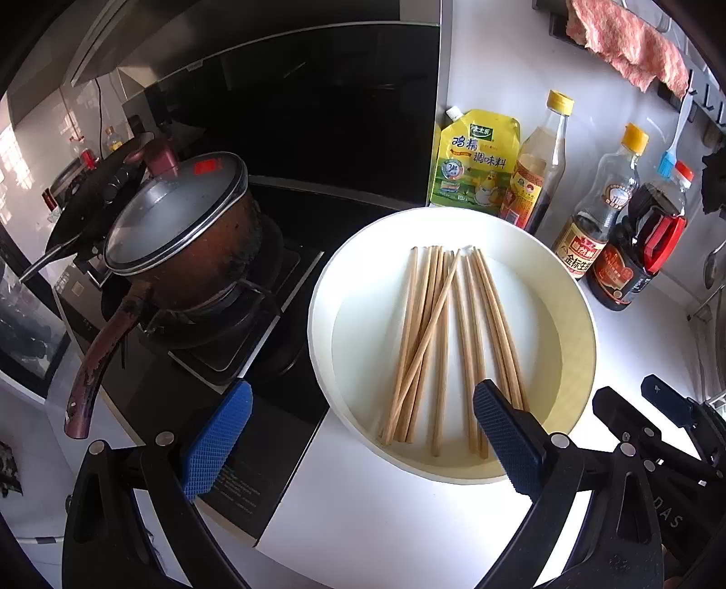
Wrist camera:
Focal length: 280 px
**Can you tell how far the white round basin near (318, 326) is from the camera?**
Approximately 24.5 cm

**Can you tell how far the point at (200, 142) is from the camera?**
Approximately 55.1 cm

**Can you tell how far the seasoning pouch near (474, 166) is from the camera?**
Approximately 37.3 cm

**Can you tell how far the lidded saucepan near (182, 236) is from the camera?**
Approximately 19.6 cm

**Can you tell how far the chopsticks near (443, 362) is from the camera?**
Approximately 26.2 cm

**Can you tell how far the point at (263, 129) is from the camera?**
Approximately 40.9 cm

